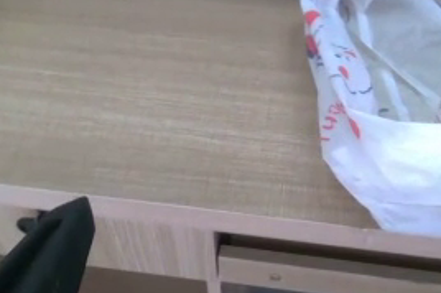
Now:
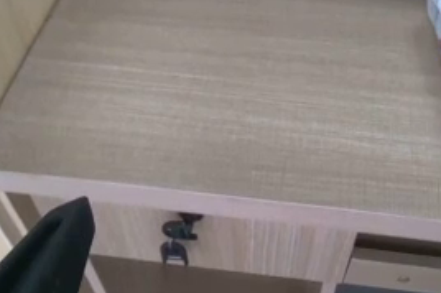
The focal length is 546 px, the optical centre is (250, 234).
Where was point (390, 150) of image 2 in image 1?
[241, 147]
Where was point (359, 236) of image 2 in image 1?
[216, 234]
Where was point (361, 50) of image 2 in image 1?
[232, 48]
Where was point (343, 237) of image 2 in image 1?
[200, 235]
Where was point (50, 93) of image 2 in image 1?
out of view
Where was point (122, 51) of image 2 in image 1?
out of view
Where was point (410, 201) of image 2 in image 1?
[251, 198]
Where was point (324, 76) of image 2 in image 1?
[190, 74]
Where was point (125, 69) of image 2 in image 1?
out of view
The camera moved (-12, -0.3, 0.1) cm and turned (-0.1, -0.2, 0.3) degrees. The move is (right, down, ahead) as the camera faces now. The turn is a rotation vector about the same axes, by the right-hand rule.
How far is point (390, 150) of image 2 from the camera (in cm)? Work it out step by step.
Match in image 1: (241, 147)
Lens distortion: small
Without the rotation = (241, 147) rotated by (0.1, 0.2, -0.3) degrees = (242, 146)
Shift in x = 242 - 390 = -148 px
Pixels from centre = 242 - 250 = -8 px
Depth = (focal length * move right - pixels from centre * move ahead) / shift = (546 * (-12) - (-8) * 0.1) / (-148) = (-6552 - (-0.8)) / (-148) = -6551.2 / (-148) = 44.3 cm
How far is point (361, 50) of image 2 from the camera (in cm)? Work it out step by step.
Match in image 1: (232, 48)
Lens distortion: small
Without the rotation = (232, 48) rotated by (0.1, 0.2, -0.3) degrees = (233, 47)
Shift in x = 233 - 361 = -128 px
Pixels from centre = 233 - 250 = -17 px
Depth = (focal length * move right - pixels from centre * move ahead) / shift = (546 * (-12) - (-17) * 0.1) / (-128) = (-6552 - (-1.7)) / (-128) = -6550.3 / (-128) = 51.2 cm
